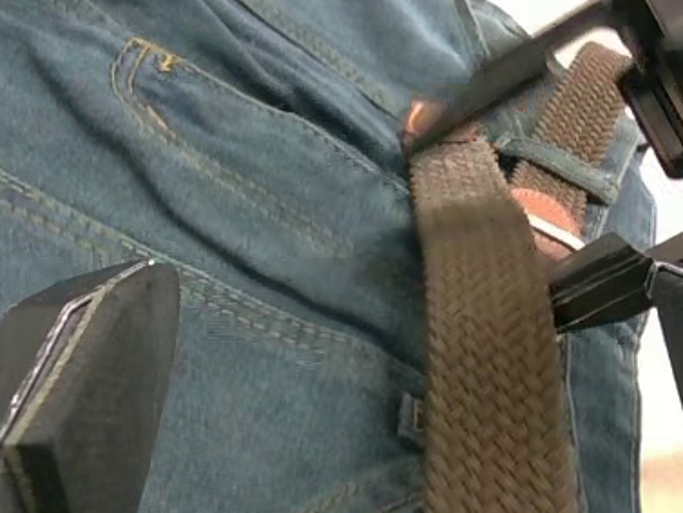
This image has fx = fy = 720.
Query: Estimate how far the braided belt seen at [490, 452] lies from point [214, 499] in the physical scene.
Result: Roughly 6.4 cm.
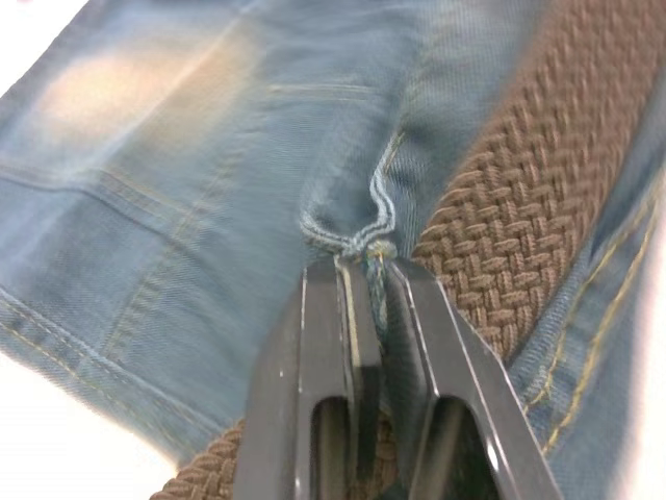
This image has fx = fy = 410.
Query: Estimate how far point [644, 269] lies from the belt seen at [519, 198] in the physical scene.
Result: Roughly 4.3 cm.
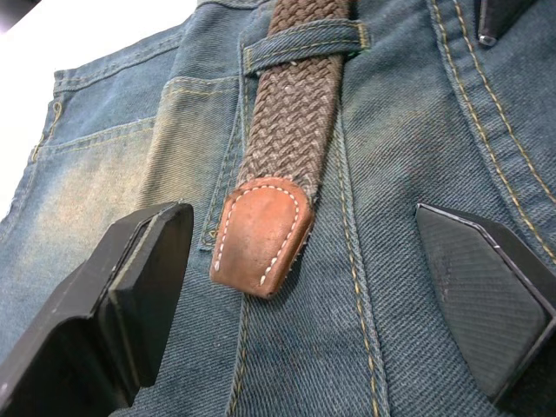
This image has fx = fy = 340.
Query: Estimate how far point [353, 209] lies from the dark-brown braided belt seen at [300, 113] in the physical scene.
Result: Roughly 4.4 cm.
